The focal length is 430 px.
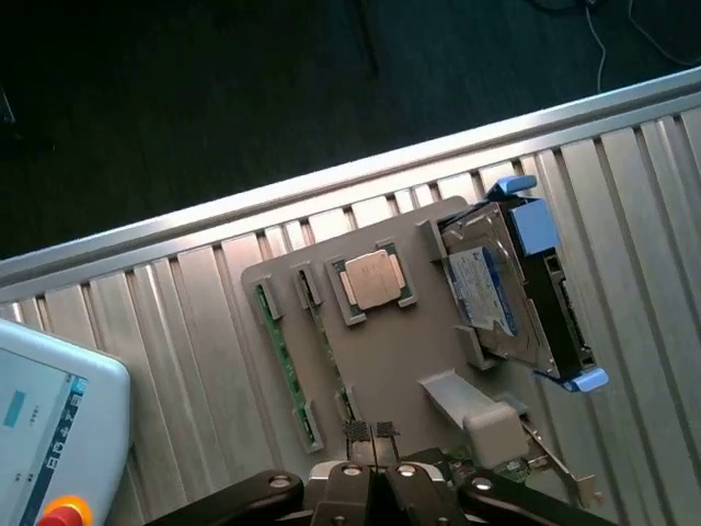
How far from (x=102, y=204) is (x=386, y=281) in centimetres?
111.9

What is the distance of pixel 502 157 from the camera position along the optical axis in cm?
39.2

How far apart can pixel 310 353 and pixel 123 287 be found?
17.3 cm

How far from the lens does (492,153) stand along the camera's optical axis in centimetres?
39.2

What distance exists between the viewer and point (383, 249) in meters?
0.36

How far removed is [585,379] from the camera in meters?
0.22

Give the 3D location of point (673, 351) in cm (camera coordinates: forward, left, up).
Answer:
(38.9, -29.5, -7.6)

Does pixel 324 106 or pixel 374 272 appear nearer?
pixel 374 272

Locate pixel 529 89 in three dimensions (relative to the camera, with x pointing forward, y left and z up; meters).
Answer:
(1.274, -0.536, 0.532)

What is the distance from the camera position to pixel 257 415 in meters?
0.37

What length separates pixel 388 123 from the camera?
1.25 m

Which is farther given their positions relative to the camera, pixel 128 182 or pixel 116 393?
pixel 128 182

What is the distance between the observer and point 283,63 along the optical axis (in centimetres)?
124.7

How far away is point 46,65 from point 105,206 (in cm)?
45.1

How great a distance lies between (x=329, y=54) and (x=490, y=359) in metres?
1.16

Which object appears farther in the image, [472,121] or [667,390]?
[472,121]

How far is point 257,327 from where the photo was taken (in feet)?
1.23

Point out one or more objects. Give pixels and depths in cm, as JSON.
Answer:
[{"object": "grey tray", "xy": [394, 351], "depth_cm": 37.1}]
